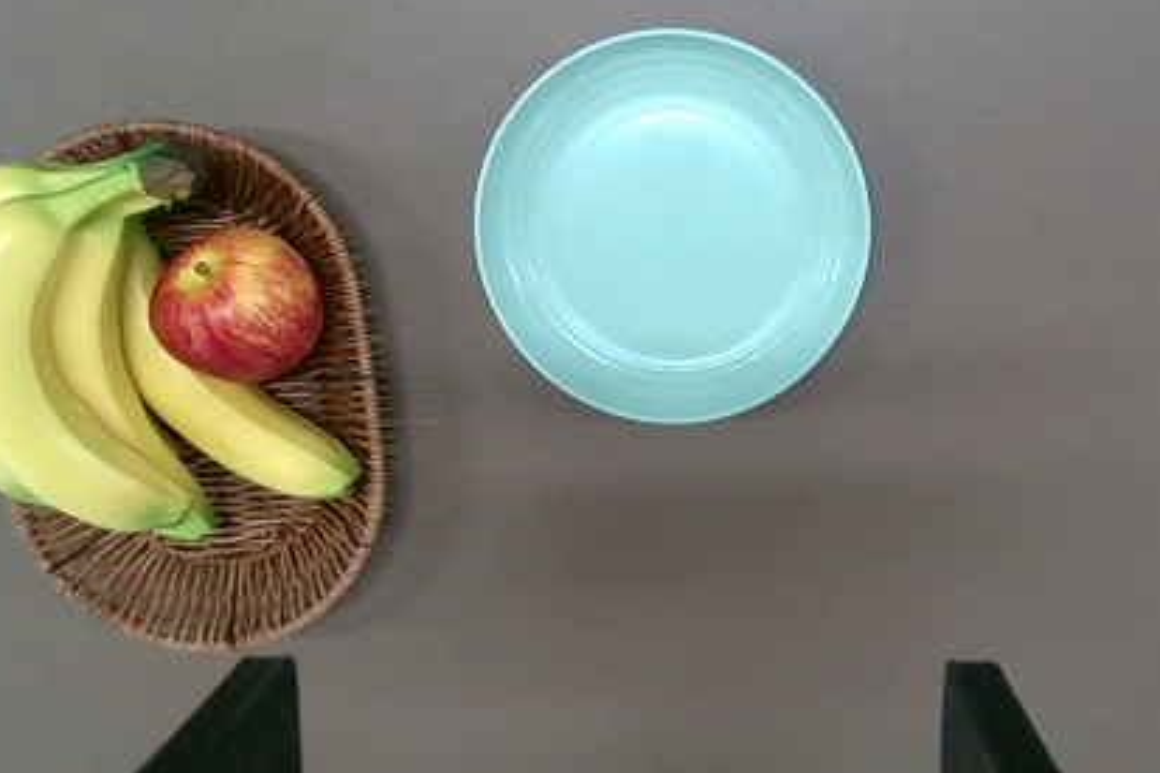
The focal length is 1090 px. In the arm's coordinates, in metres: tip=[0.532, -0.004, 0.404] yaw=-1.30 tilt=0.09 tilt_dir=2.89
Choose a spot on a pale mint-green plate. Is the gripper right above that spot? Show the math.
Pale mint-green plate: pixel (672, 226)
Spot straight below the gripper: (710, 260)
Error right in the picture ≈ -0.019 m
Error up in the picture ≈ 0.018 m
Picture right, in the arm's axes = (cos(yaw), sin(yaw)) = (cos(-1.30), sin(-1.30)) = (0.267, -0.964)
Picture up, in the arm's axes = (-sin(yaw), cos(yaw)) = (0.964, 0.267)
Move = error right × picture right + error up × picture up = -0.019 × (0.267, -0.964) + 0.018 × (0.964, 0.267) = (0.012, 0.023) m
Target = tip + move = (0.532, -0.004) + (0.012, 0.023) = (0.544, 0.019) m
Length of the move = √(0.012² + 0.023²) = 0.026 m
Lined up (within 0.02 m)? 0.026 ≥ 0.02, so no
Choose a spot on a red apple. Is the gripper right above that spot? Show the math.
Red apple: pixel (240, 302)
Spot straight below the gripper: (710, 260)
Error right in the picture ≈ -0.225 m
Error up in the picture ≈ -0.010 m
Picture right, in the arm's axes = (cos(yaw), sin(yaw)) = (cos(-1.30), sin(-1.30)) = (0.267, -0.964)
Picture up, in the arm's axes = (-sin(yaw), cos(yaw)) = (0.964, 0.267)
Move = error right × picture right + error up × picture up = -0.225 × (0.267, -0.964) + (-0.010) × (0.964, 0.267) = (-0.070, 0.214) m
Target = tip + move = (0.532, -0.004) + (-0.070, 0.214) = (0.462, 0.210) m
Length of the move = √((-0.070)² + 0.214²) = 0.225 m
Lined up (within 0.02 m)? 0.225 ≥ 0.02, so no
